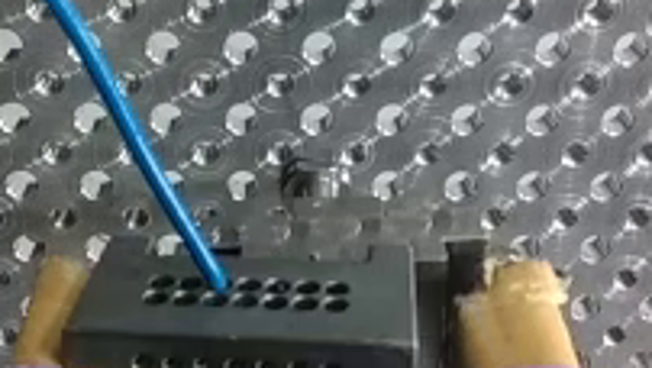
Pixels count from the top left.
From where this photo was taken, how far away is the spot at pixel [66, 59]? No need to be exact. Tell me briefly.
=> The spot at pixel [66, 59] appears at a camera distance of 25 centimeters.
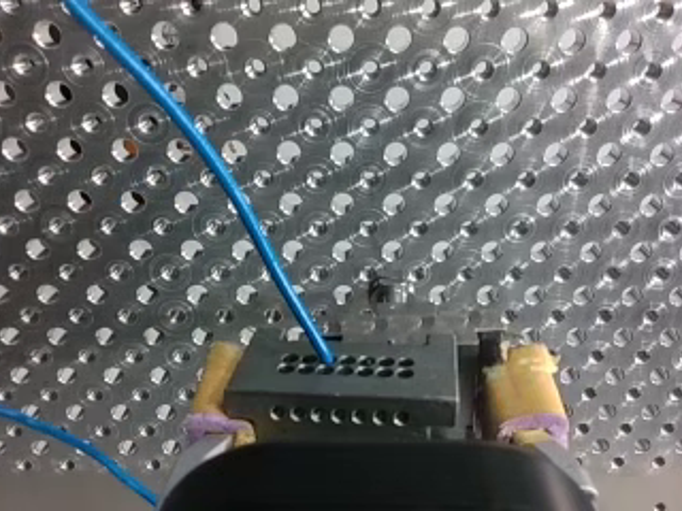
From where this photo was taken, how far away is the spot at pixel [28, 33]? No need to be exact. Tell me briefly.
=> The spot at pixel [28, 33] appears at a camera distance of 23 centimeters.
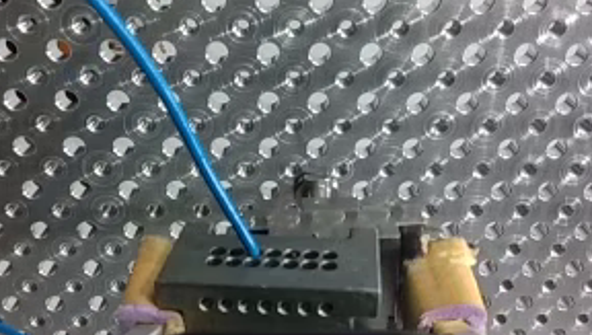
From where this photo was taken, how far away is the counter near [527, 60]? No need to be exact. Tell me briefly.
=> The counter near [527, 60] appears at a camera distance of 25 centimeters.
